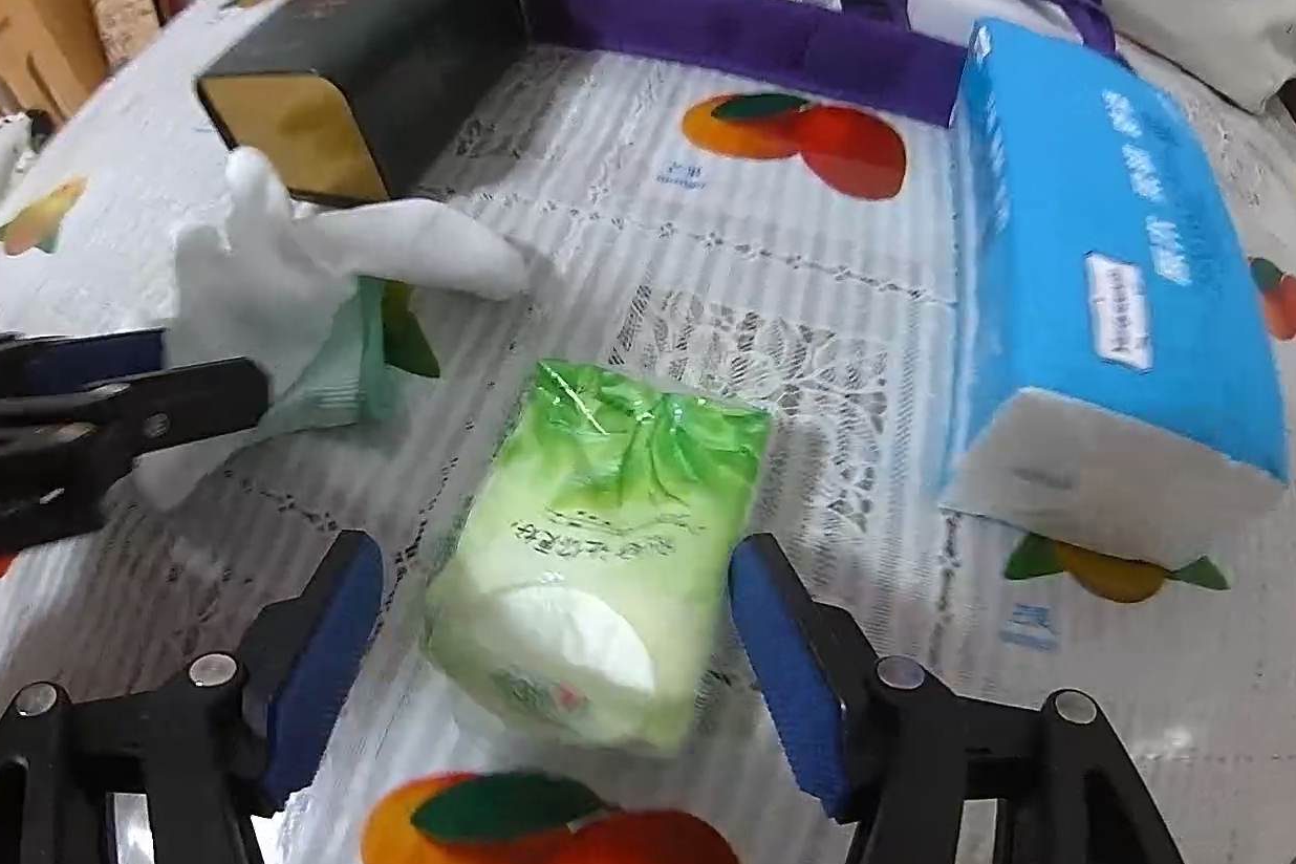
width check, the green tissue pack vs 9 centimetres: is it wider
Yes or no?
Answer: No
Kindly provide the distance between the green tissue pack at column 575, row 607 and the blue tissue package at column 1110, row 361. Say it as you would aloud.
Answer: Twelve centimetres
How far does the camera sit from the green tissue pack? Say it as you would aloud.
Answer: Eleven centimetres
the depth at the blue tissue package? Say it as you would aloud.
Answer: Nine centimetres
